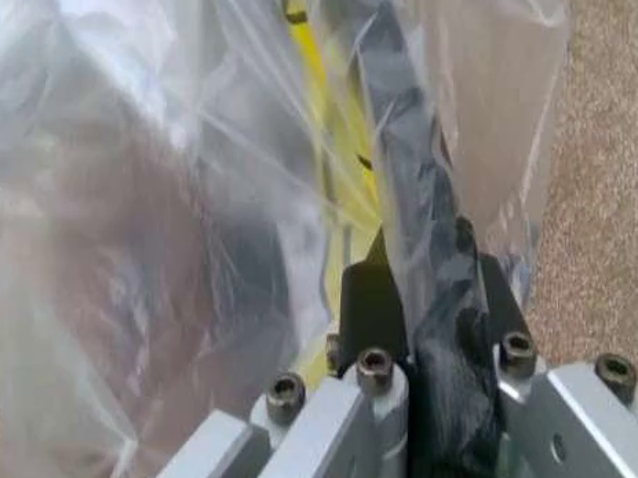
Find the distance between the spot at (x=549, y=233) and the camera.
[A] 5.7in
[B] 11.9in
[B] 11.9in
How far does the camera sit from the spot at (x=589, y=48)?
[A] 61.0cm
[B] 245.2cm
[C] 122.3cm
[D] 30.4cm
[D] 30.4cm
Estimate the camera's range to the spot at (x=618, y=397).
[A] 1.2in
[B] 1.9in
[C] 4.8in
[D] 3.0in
[D] 3.0in
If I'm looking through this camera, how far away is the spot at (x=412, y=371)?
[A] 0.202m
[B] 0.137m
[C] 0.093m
[C] 0.093m
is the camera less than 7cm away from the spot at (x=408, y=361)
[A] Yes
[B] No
[B] No
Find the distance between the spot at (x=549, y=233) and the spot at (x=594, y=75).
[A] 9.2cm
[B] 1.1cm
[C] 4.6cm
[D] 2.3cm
[A] 9.2cm
